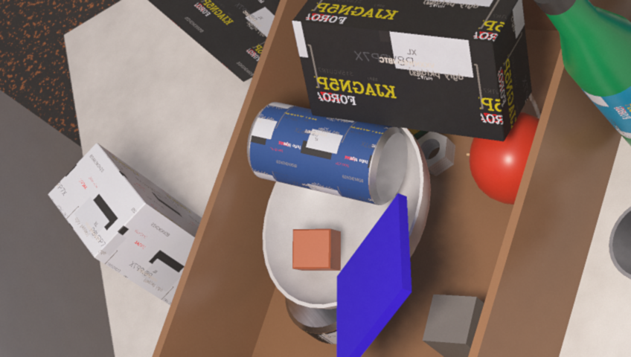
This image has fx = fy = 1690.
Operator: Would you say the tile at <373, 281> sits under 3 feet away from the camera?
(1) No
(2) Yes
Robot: 1
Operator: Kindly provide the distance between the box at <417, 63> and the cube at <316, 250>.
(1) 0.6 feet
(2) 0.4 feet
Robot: 1
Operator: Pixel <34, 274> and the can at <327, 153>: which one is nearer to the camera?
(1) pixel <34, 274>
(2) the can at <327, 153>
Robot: 2
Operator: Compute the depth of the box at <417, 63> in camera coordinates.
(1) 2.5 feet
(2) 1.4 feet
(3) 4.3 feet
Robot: 3
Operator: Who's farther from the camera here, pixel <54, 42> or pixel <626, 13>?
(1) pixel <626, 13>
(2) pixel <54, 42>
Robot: 2
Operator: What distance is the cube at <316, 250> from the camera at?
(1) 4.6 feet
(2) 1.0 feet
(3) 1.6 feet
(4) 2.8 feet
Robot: 1
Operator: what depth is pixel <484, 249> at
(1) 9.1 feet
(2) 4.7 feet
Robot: 2
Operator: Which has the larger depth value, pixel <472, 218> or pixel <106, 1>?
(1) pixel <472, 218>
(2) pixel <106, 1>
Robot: 2
